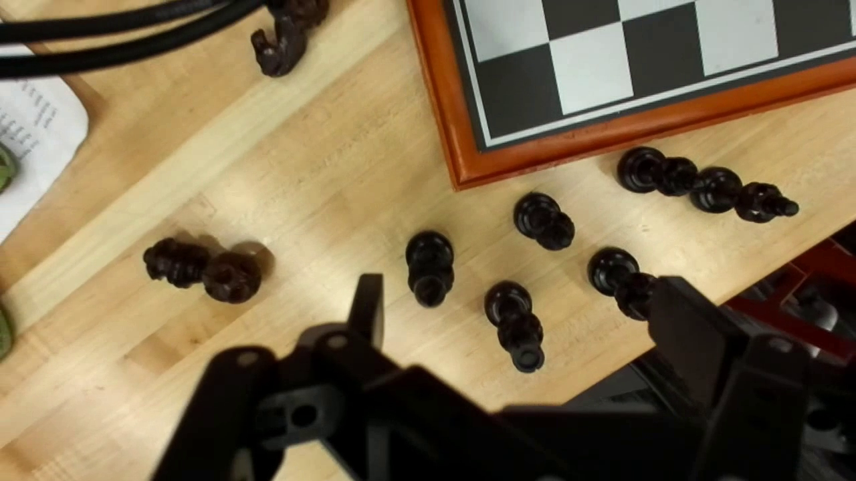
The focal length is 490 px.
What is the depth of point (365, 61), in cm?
28.8
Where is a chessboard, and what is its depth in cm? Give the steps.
Pixel: (566, 79)
Edges: (431, 94), (825, 94)
Apparent span = 825 - 431 = 394 px
True span ~ 22.2 cm
Distance = focal length * true span / apparent span = 490 * 22.2 / 394 = 27.6 cm
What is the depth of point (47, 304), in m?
0.328
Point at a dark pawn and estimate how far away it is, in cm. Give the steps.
Pixel: (429, 254)
Edges: (409, 270), (452, 268)
Apparent span = sqrt((452 - 409)**2 + (270 - 268)**2) = 43 px
True span ~ 2.3 cm
Distance = focal length * true span / apparent span = 490 * 2.3 / 43 = 26.2 cm
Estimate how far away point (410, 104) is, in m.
0.294
